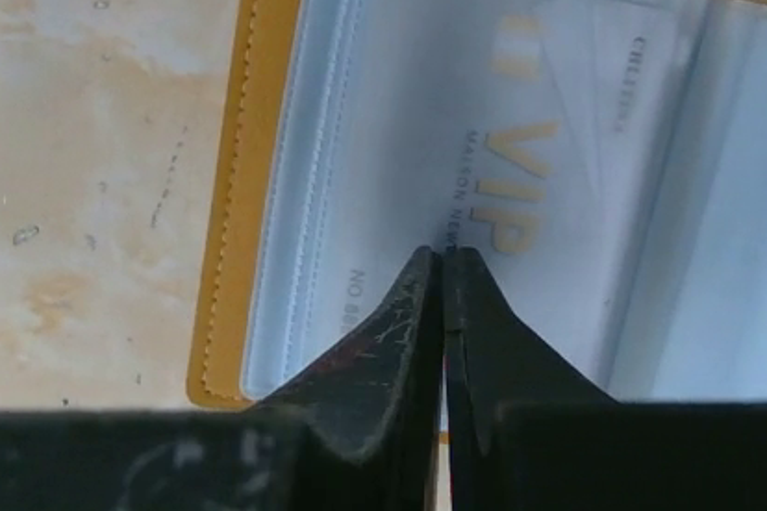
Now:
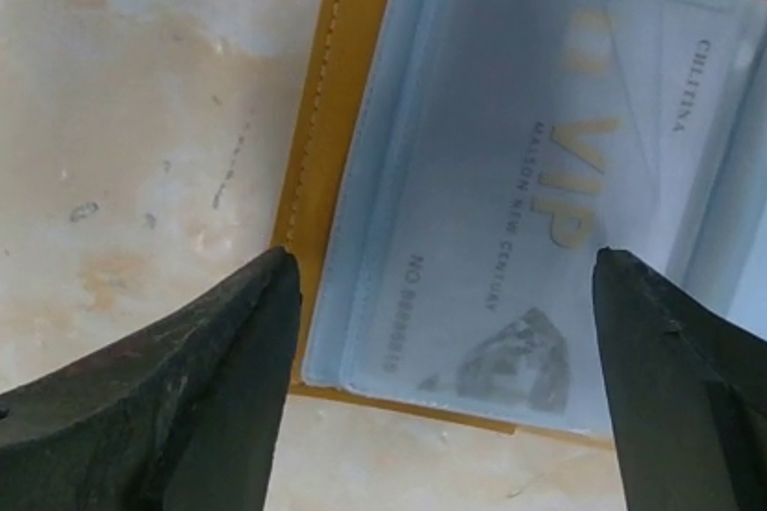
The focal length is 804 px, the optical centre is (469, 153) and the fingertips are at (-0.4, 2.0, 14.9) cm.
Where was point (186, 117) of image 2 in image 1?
[118, 138]
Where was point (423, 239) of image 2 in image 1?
[361, 253]
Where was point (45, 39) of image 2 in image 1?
out of view
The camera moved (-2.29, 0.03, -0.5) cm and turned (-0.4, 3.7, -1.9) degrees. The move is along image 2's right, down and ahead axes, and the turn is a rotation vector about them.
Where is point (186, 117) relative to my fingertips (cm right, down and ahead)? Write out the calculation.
Same point in image 1: (118, 138)
Lens distortion: small
Corrected for the turn = (118, 138) rotated by (0.4, -3.7, 1.9) degrees = (55, 119)
Shift in x = 55 - 186 = -131 px
Pixels from centre = 55 - 469 = -414 px
Depth = (focal length * move right - pixels from centre * move ahead) / shift = (804 * (-2.29) - (-414) * (-0.5)) / (-131) = (-1841.16 - 207) / (-131) = -2048.16 / (-131) = 15.6 cm
Right of the camera = (x - centre x) * depth / focal length = (186 - 469) * 15.6 / 804 = -5.5 cm
Down from the camera = (y - centre y) * depth / focal length = (117 - 153) * 15.6 / 804 = -0.7 cm
Offset = (right, down, depth) - fingertips = (-5.5, -0.7, 15.6) - (-0.4, 2.0, 14.9) = (-5.1, -2.7, 0.7) cm
Between the fingers? no
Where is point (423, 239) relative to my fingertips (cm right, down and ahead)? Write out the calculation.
Same point in image 1: (361, 253)
Lens distortion: small
Corrected for the turn = (361, 253) rotated by (0.4, -3.7, 1.9) degrees = (305, 244)
Shift in x = 305 - 423 = -118 px
Pixels from centre = 305 - 469 = -164 px
Depth = (focal length * move right - pixels from centre * move ahead) / shift = (804 * (-2.29) - (-164) * (-0.5)) / (-118) = (-1841.16 - 82) / (-118) = -1923.16 / (-118) = 16.3 cm
Right of the camera = (x - centre x) * depth / focal length = (423 - 469) * 16.3 / 804 = -0.9 cm
Down from the camera = (y - centre y) * depth / focal length = (239 - 153) * 16.3 / 804 = 1.7 cm
Offset = (right, down, depth) - fingertips = (-0.9, 1.7, 16.3) - (-0.4, 2.0, 14.9) = (-0.5, -0.3, 1.4) cm
Between the fingers? maybe
